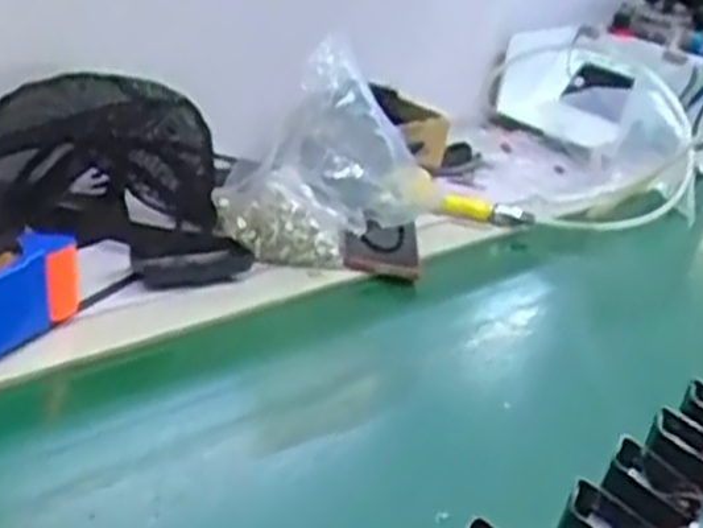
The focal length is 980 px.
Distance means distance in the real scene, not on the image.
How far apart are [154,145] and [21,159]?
153mm

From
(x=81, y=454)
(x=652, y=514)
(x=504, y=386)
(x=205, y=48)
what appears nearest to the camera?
(x=652, y=514)

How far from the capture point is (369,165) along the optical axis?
0.940 m

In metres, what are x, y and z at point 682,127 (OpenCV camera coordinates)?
(0.441, -0.182, 1.332)

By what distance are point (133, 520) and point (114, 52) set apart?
954mm

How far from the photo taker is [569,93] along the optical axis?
150.7cm

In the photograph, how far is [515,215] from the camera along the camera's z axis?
1186 millimetres

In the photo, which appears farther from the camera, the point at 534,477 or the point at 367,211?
the point at 534,477

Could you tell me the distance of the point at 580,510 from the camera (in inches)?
25.30

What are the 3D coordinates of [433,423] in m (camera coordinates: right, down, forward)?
(0.089, 0.173, 1.075)

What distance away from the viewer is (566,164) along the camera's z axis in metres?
1.467

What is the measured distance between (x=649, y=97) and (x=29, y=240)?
931mm

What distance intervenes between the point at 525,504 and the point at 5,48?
102.5 centimetres

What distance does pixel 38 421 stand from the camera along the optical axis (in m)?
0.746

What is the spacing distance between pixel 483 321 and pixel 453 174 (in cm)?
36.7

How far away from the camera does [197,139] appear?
37.60 inches

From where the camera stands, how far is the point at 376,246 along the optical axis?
3.869 feet

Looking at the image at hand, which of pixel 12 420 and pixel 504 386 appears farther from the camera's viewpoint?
pixel 504 386

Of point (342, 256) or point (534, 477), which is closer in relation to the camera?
point (342, 256)

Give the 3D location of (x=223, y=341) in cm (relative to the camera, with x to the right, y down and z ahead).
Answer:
(-11.3, 6.8, 86.4)

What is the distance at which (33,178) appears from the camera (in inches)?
37.19

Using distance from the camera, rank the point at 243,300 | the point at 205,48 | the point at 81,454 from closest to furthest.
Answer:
the point at 81,454 < the point at 243,300 < the point at 205,48

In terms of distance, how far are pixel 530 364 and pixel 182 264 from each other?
1.278 ft
